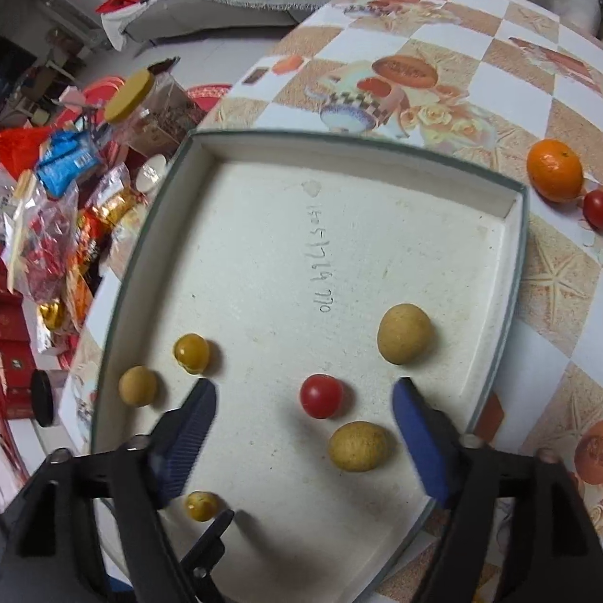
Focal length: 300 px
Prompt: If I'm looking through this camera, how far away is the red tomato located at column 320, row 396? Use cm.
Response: roughly 13.0 cm

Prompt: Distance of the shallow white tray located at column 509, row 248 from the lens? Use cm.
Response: roughly 11.8 cm

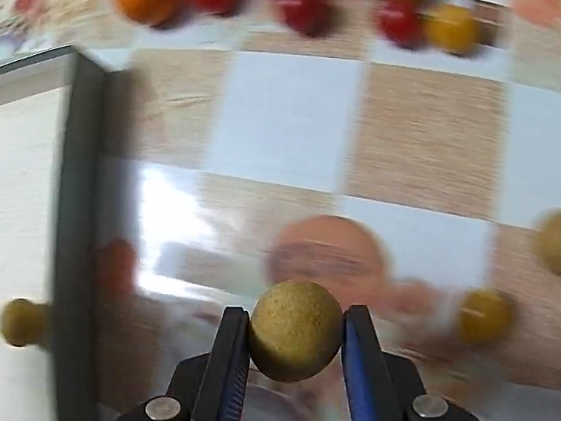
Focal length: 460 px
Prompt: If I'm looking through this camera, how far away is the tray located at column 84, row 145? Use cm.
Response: roughly 21.2 cm

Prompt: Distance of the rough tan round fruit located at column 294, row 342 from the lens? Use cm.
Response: roughly 10.8 cm

